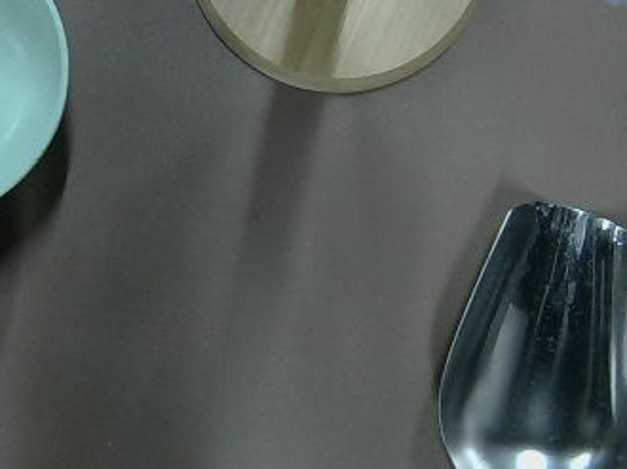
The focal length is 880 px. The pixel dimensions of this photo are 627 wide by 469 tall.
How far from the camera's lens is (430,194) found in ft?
1.431

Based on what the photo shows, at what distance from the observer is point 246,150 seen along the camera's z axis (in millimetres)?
430

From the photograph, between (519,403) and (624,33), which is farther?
(624,33)

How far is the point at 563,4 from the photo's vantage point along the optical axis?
0.444 m

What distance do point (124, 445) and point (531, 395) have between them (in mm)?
190

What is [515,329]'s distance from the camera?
1.360 ft

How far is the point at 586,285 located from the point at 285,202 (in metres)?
0.144

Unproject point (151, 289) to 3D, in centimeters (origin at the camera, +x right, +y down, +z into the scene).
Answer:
(-7.9, 2.7, 42.5)

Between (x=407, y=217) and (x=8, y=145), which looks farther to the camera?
(x=407, y=217)

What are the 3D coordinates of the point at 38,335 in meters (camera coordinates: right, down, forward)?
(-0.133, 0.049, 0.420)

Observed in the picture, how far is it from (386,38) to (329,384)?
169 millimetres

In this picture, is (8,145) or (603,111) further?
(603,111)

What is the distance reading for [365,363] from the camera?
431 millimetres

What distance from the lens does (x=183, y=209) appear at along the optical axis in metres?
0.427

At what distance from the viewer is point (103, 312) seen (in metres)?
0.423

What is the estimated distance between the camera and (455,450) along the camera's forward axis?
392mm

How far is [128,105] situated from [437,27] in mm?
156

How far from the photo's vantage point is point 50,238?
42.2cm

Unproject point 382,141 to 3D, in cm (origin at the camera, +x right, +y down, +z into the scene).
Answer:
(3.4, -4.6, 43.5)

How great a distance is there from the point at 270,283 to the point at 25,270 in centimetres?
12.0

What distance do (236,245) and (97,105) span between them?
0.098m
